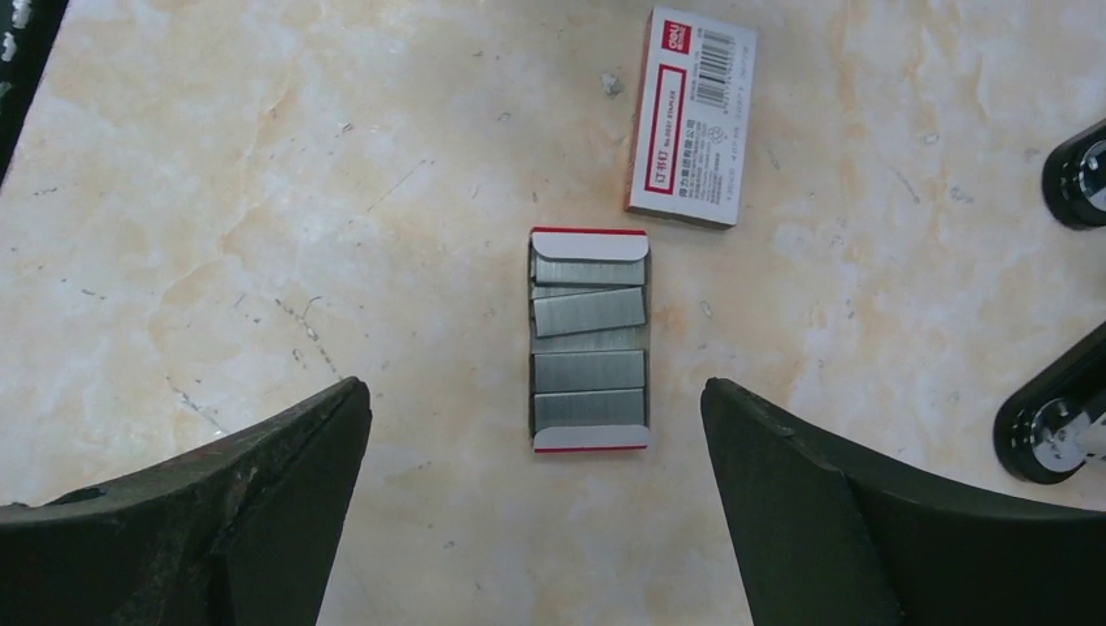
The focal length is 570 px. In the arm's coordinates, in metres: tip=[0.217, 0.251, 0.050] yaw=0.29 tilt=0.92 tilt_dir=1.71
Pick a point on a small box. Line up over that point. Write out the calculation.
Small box: at (701, 51)
Spot straight below the gripper: (517, 382)
Error right in the picture ≈ 0.059 m
Error up in the picture ≈ 0.111 m
Picture right, in the arm's axes = (cos(yaw), sin(yaw)) = (cos(0.29), sin(0.29)) = (0.958, 0.286)
Picture up, in the arm's axes = (-sin(yaw), cos(yaw)) = (-0.286, 0.958)
Move = error right · picture right + error up · picture up = 0.059 · (0.958, 0.286) + 0.111 · (-0.286, 0.958) = (0.025, 0.123) m
Target = tip + move = (0.217, 0.251) + (0.025, 0.123) = (0.242, 0.374) m
Distance to move = √(0.025² + 0.123²) = 0.126 m
Lined up already (within 0.02 m)? 0.126 ≥ 0.02, so no
